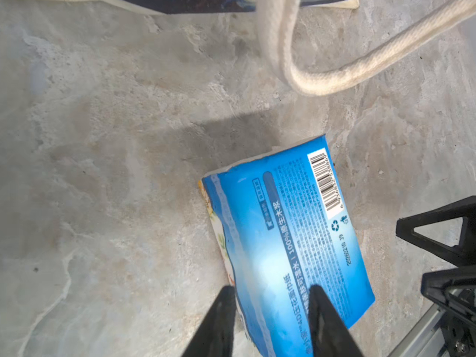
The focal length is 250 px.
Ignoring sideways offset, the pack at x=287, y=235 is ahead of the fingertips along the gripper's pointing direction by 2.4 in.
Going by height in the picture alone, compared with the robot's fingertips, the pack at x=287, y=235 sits higher.
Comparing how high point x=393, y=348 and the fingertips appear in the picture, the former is lower.
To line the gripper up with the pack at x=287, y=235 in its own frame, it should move 0.4 in right and 1.2 in down.
